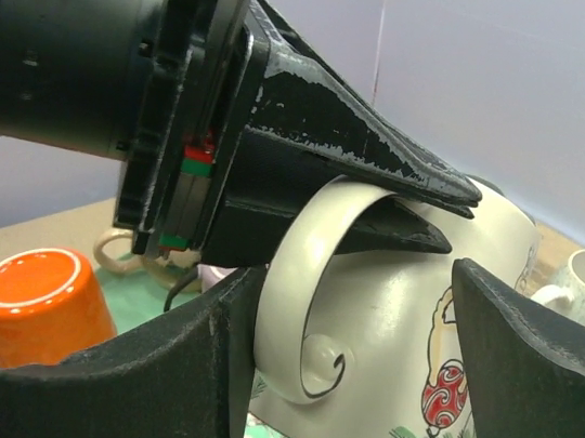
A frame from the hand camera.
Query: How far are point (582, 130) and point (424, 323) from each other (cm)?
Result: distance from point (582, 130) to point (424, 323) is roughly 56 cm
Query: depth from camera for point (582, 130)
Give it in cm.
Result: The depth at point (582, 130) is 57 cm.
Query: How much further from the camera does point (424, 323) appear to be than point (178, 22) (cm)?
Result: Compared with point (178, 22), point (424, 323) is farther from the lens by 3 cm.
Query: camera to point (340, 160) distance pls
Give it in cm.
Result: The camera's distance to point (340, 160) comes out to 13 cm.
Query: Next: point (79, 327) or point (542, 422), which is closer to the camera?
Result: Comparing how far point (79, 327) and point (542, 422) are from the camera, the nearer is point (542, 422).
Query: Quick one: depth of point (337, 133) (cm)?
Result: In camera coordinates, point (337, 133) has a depth of 12 cm.
